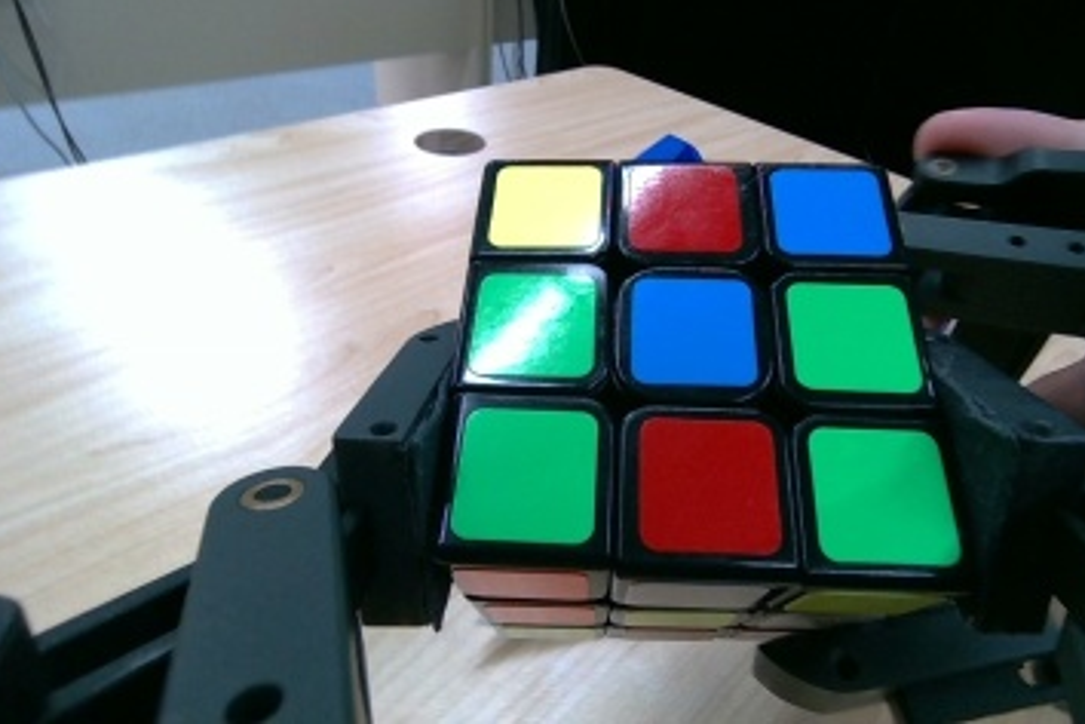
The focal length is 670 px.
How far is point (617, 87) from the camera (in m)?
0.612
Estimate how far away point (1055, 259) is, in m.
0.122
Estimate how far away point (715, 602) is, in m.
0.084
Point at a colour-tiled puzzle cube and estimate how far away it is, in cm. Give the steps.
Pixel: (703, 489)
Edge pixels: (455, 398), (936, 398)
Apparent span = 936 - 455 = 481 px
Actual span ~ 6.2 cm
Distance = focal length * actual span / apparent span = 670 * 6.2 / 481 = 8.6 cm
